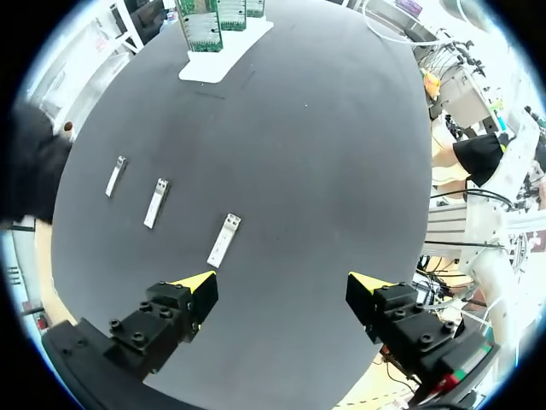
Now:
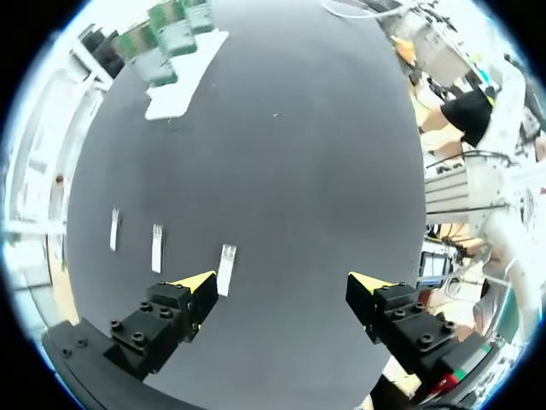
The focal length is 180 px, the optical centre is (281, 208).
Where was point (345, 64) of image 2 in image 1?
[375, 81]
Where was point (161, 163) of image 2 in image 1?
[183, 122]
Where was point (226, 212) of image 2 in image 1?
[238, 182]
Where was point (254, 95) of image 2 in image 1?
[289, 84]
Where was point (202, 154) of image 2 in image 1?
[227, 123]
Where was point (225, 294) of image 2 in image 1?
[216, 264]
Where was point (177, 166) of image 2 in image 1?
[199, 128]
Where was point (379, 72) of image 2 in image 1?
[404, 96]
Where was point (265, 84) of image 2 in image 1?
[301, 78]
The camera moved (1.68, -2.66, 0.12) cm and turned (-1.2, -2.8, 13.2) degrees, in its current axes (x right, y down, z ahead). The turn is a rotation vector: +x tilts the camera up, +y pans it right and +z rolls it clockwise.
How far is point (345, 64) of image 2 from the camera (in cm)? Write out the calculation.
Match in image 1: (375, 81)
Lens distortion: too large to triangulate
Estimated depth ≈ 22.8 cm
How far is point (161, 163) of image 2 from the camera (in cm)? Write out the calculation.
Match in image 1: (183, 122)
Lens distortion: too large to triangulate
Estimated depth ≈ 19.3 cm
